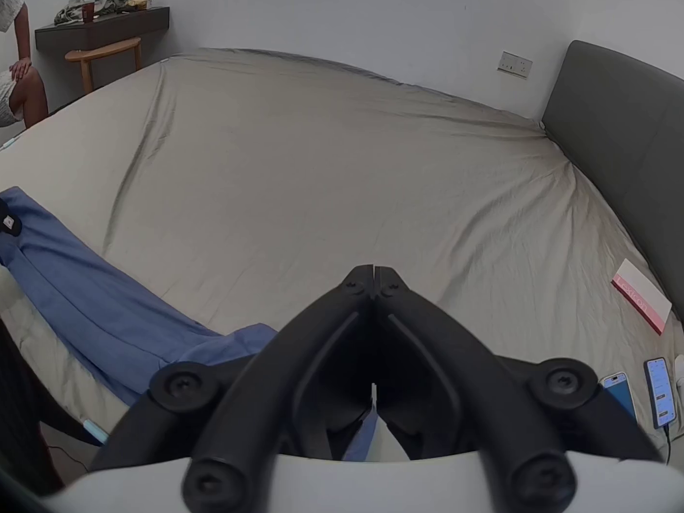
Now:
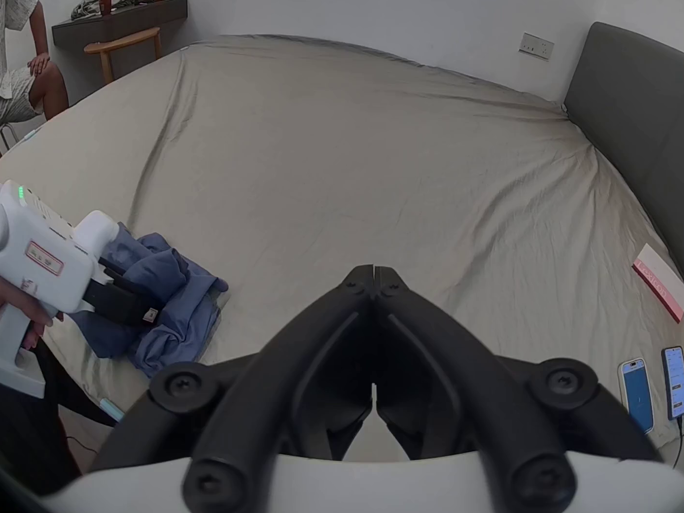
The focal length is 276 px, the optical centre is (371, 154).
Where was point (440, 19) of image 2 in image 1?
[420, 38]
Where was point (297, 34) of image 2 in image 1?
[278, 49]
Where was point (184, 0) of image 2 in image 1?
[166, 11]
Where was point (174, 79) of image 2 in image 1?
[153, 92]
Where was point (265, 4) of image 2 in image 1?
[246, 18]
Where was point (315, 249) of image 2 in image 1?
[292, 272]
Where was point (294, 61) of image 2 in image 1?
[274, 77]
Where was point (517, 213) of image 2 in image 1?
[494, 233]
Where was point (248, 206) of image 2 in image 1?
[224, 228]
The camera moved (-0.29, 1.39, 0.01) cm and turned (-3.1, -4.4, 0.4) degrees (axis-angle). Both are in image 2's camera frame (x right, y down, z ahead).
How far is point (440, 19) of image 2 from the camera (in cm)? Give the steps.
Match in image 1: (420, 38)
Lens distortion: too large to triangulate
Depth by eye ≈ 121.0 cm
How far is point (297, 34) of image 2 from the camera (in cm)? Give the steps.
Match in image 1: (278, 49)
Lens distortion: too large to triangulate
Depth by eye ≈ 136.3 cm
